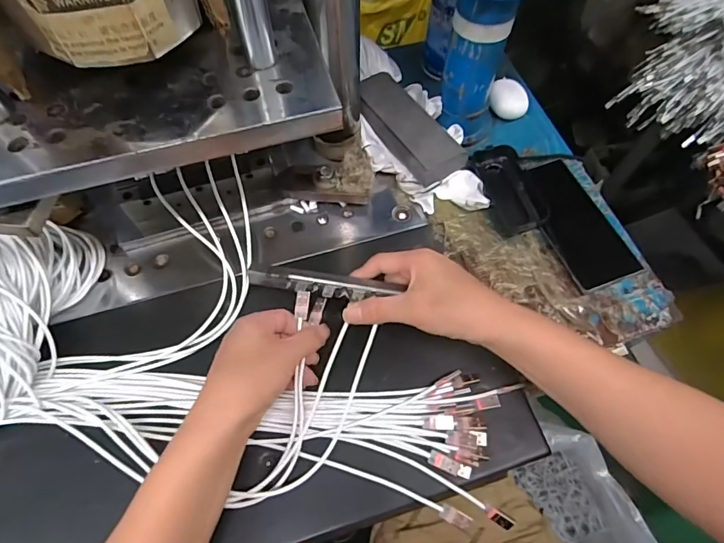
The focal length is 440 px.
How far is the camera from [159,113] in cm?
31.2

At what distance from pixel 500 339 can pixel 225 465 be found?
23.2cm

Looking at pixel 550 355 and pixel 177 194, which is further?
pixel 177 194

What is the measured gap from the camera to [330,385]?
1.264ft

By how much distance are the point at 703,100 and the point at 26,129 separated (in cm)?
79.9

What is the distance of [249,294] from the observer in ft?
1.50

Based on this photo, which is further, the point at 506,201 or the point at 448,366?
the point at 506,201

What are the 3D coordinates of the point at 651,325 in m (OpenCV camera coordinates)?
(0.292, 0.055, 0.444)

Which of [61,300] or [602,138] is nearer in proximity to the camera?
[61,300]

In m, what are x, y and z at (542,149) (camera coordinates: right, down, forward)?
(0.222, -0.150, 0.541)

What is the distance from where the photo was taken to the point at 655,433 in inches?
12.77

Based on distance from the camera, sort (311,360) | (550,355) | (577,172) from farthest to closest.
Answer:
(577,172)
(311,360)
(550,355)

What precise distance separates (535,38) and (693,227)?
797mm

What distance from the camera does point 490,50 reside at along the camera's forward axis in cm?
44.4

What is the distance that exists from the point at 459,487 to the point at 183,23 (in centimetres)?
41.5

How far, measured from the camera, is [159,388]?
0.41 metres

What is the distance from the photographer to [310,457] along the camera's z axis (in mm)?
385

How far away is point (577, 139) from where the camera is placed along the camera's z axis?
1605 mm

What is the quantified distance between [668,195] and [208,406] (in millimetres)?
1736

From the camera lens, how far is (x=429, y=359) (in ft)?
1.42

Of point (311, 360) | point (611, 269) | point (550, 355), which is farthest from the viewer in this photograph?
point (611, 269)

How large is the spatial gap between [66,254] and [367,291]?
0.30m

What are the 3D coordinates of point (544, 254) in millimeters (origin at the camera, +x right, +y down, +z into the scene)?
(198, -19, 479)
